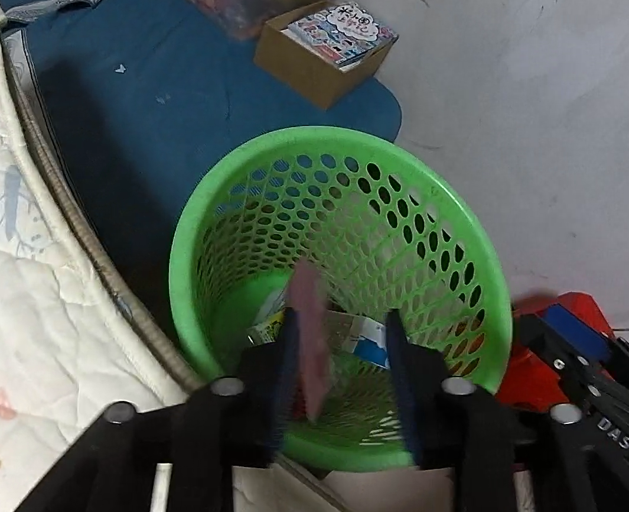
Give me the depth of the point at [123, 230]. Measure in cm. 48.0
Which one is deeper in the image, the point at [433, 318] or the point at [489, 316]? point at [433, 318]
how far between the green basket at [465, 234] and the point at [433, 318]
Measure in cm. 9.4
